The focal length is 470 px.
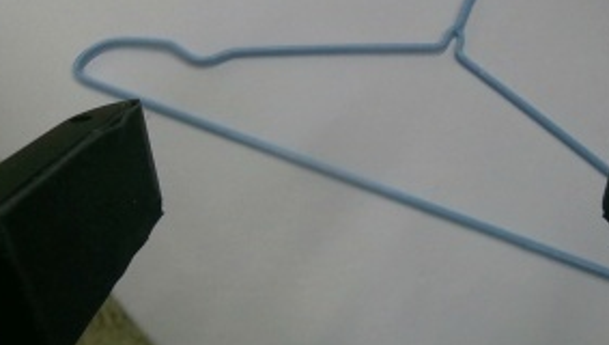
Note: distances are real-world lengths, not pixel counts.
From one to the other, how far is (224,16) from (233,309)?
174mm

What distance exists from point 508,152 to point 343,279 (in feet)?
0.377

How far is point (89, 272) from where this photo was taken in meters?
0.075

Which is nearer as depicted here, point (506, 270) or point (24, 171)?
point (24, 171)

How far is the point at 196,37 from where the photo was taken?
28.5 cm

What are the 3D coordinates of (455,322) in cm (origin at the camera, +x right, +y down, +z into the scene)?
(7.1, 7.0, 21.4)

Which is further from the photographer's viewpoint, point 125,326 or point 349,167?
point 349,167

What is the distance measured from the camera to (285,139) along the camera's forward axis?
256 millimetres

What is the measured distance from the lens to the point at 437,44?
0.902ft

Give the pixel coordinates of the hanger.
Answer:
[332,50]

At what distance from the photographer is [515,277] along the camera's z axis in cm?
22.1

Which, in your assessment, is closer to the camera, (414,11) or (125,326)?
(125,326)

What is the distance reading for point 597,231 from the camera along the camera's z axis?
227mm

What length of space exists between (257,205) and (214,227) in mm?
23

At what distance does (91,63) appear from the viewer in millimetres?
280

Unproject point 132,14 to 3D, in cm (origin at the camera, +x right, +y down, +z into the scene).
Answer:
(-10.4, -9.6, 29.4)

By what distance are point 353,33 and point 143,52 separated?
0.125 m

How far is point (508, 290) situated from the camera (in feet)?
0.716
